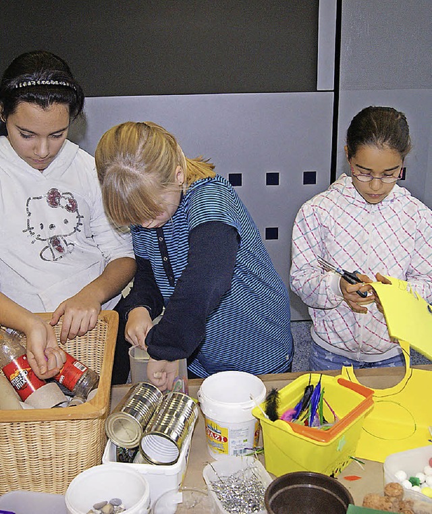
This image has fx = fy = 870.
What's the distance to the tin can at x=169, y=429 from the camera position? ~1.63 m
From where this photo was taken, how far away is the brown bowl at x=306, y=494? ~1.56 m
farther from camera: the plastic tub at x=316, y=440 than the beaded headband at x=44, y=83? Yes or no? No
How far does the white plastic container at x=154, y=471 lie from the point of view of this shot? ~1.61 m
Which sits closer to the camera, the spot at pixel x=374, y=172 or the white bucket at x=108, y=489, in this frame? The white bucket at x=108, y=489
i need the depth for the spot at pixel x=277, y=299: ~2.12 m
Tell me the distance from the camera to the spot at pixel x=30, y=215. ~2.20 m
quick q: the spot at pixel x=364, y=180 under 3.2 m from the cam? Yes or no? Yes
